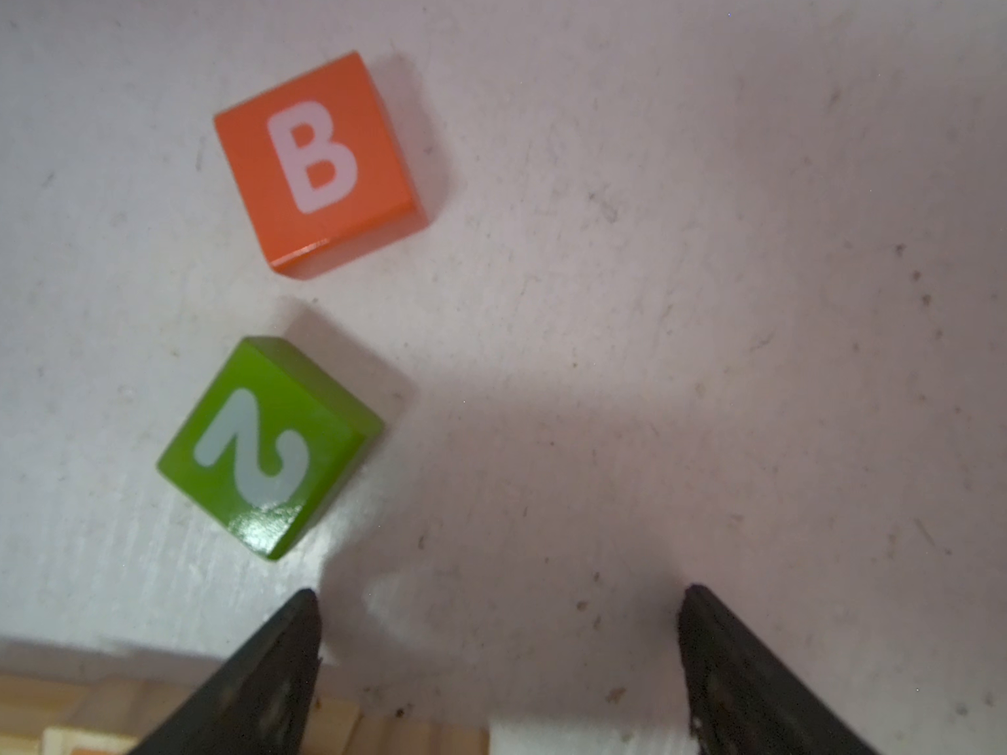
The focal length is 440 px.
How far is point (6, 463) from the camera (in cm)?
10.1
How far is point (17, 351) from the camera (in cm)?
10.0
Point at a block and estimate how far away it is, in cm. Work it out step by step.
Location: (274, 437)
Edges: (205, 393), (329, 494)
Size in pixels = √((329 − 205)² + (494 − 393)²) = 160 px
True size ≈ 3.0 cm
Distance from the camera = focal length × true size ÷ size in pixels = 440 × 3.0 ÷ 160 = 8.2 cm
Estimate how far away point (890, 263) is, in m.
0.099
